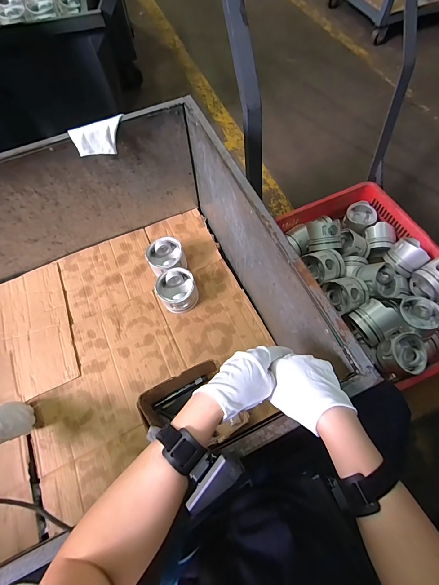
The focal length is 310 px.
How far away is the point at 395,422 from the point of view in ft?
1.951

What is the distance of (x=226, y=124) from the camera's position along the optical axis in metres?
1.687

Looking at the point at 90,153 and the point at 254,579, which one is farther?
the point at 90,153

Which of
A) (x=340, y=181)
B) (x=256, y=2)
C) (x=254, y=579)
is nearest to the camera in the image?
(x=254, y=579)

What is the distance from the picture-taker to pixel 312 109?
1674 mm

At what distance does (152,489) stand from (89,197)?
73.3 cm

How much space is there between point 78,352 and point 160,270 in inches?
12.24

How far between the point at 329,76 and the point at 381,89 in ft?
1.152

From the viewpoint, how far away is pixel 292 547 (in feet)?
1.330

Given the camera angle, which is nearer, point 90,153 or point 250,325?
point 90,153

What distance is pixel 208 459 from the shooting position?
14.11 inches

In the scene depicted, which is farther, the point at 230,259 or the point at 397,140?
the point at 397,140

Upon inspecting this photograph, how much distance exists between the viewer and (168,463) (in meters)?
0.346

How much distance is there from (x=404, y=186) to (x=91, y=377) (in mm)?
1586

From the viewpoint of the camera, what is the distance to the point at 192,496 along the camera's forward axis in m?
0.352

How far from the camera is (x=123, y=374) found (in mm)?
812

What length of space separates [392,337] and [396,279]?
0.194m

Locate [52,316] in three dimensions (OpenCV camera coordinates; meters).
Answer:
(-0.479, 0.068, 0.890)

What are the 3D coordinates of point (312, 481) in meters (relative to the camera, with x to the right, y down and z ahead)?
(0.109, 0.220, 0.370)

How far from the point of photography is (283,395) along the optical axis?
0.419m

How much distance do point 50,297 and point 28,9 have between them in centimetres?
116.0

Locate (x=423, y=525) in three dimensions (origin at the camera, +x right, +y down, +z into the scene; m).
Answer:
(0.204, 0.232, 0.317)

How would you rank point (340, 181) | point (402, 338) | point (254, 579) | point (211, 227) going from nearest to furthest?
point (254, 579), point (402, 338), point (211, 227), point (340, 181)
